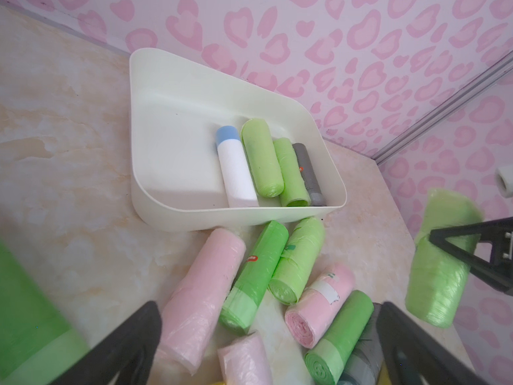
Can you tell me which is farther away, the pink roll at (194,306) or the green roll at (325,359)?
green roll
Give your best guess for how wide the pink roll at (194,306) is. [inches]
2.0
